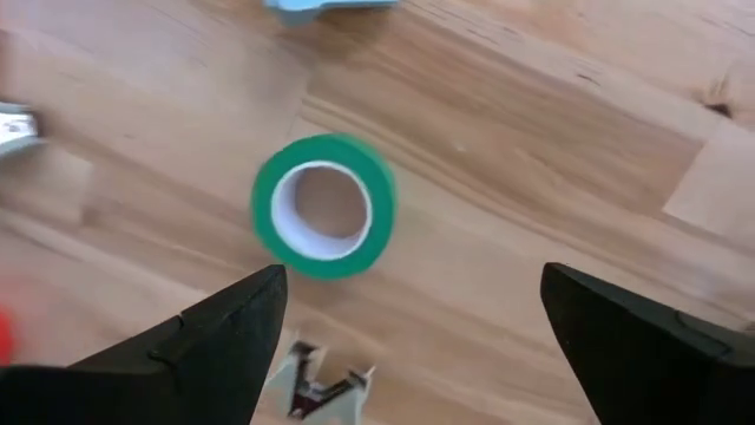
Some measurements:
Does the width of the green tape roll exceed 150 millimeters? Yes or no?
no
